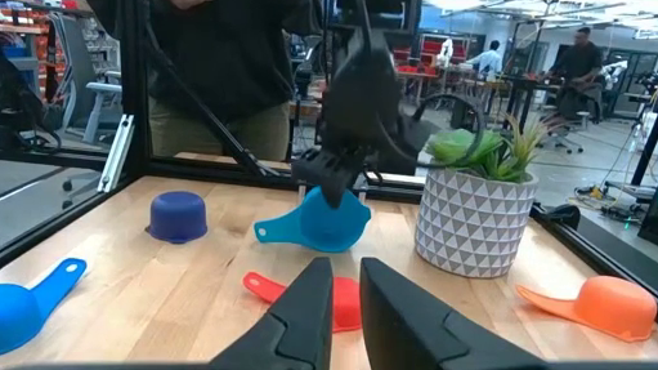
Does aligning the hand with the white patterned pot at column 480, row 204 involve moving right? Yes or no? yes
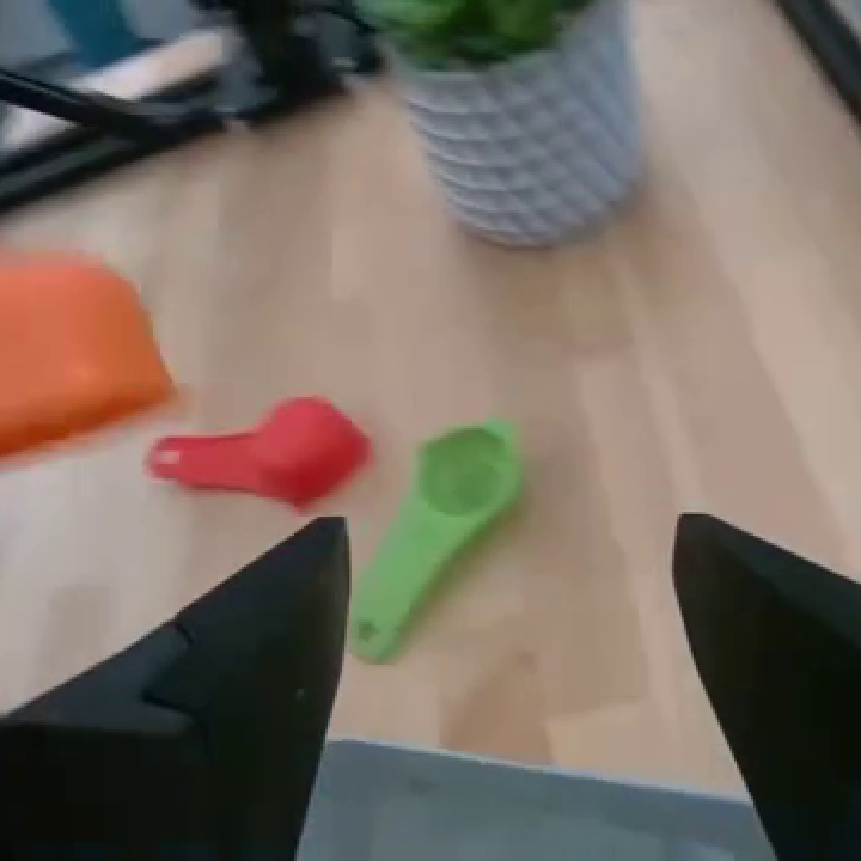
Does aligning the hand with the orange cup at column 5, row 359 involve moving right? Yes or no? no
